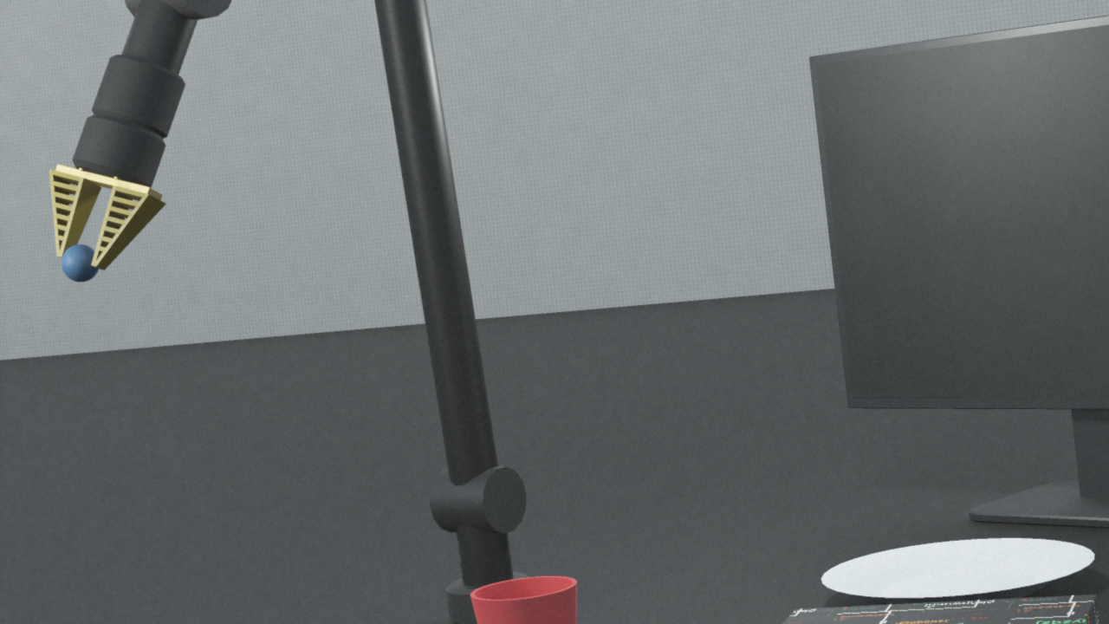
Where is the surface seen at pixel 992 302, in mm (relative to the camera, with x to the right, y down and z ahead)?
(440, -9, 2368)

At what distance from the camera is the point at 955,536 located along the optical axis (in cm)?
226.0

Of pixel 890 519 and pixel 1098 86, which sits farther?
pixel 890 519

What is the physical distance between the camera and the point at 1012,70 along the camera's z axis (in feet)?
7.583

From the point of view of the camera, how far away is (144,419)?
4.308m

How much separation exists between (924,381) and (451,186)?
2.035ft

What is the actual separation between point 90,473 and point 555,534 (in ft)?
4.125

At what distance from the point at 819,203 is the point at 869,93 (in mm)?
2932

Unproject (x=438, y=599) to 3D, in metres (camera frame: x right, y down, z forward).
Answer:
(-0.111, 0.276, 2.261)

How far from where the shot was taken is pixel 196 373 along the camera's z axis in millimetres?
5145

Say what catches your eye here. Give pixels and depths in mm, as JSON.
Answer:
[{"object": "plate", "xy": [958, 570], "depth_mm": 2082}]

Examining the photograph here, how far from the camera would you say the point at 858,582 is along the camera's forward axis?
2047 mm

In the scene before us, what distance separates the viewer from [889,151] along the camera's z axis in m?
2.436

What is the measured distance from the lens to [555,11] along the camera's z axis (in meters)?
5.569

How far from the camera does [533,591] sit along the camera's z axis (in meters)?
1.789

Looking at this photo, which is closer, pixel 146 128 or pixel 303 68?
pixel 146 128

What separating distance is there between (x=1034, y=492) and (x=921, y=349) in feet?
0.612
